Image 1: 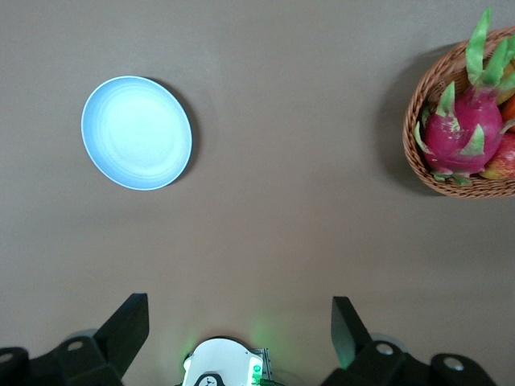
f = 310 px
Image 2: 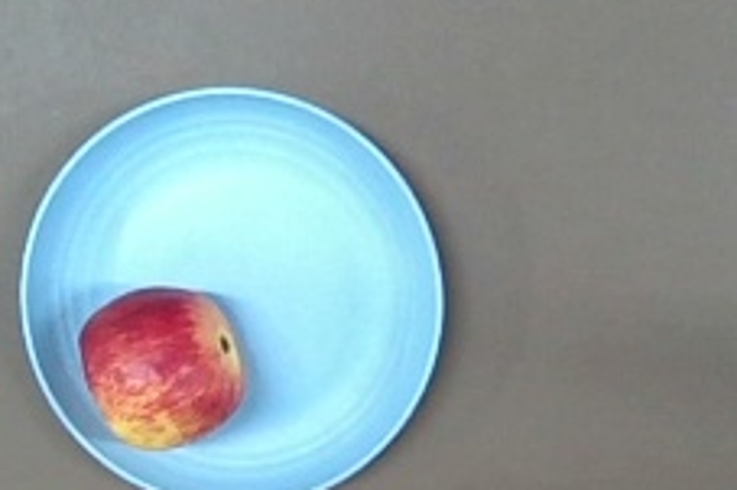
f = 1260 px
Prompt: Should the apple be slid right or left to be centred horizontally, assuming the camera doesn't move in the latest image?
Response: Right.

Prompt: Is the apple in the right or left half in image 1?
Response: Right.

